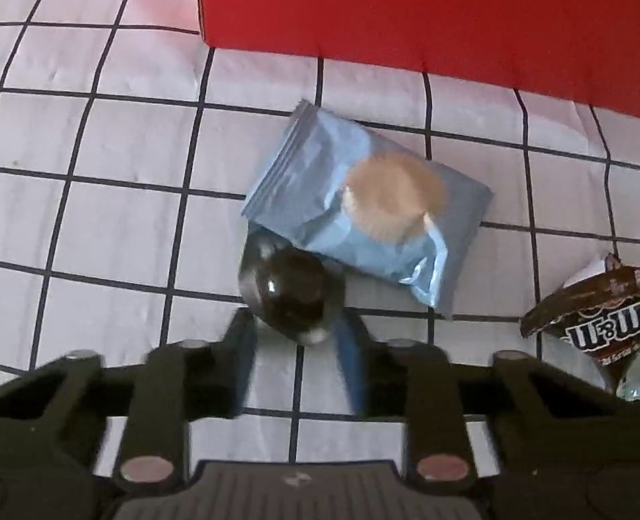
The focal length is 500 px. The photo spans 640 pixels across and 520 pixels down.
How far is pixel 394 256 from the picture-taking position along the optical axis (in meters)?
0.162

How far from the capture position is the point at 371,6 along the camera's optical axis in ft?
0.547

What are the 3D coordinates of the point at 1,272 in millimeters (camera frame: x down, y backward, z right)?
(8, -160, -116)

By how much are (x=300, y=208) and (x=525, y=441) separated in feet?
0.387

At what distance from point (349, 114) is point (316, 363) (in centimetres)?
9.8

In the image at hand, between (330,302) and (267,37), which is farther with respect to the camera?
(267,37)

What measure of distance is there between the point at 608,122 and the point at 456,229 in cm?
12.5

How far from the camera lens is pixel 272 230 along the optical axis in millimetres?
170

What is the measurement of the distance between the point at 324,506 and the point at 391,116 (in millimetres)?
170

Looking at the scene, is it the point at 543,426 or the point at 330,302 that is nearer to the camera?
the point at 543,426

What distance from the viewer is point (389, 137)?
0.197 m

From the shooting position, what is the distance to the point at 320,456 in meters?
0.163

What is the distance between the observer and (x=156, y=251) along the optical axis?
0.564 ft

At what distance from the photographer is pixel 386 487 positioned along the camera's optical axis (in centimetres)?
6.1

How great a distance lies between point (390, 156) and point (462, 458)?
12.8cm

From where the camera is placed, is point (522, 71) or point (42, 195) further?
point (522, 71)

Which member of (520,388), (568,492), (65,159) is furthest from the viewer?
(65,159)

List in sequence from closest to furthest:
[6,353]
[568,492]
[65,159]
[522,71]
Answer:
[568,492] < [6,353] < [65,159] < [522,71]

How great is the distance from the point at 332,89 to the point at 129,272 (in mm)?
108

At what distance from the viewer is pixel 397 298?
181mm

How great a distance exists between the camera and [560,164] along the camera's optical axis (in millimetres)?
208

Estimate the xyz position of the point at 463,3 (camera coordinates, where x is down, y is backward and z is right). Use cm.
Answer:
(-9.1, -16.0, 5.3)

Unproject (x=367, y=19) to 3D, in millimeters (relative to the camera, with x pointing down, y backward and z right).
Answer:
(-90, -174, 19)
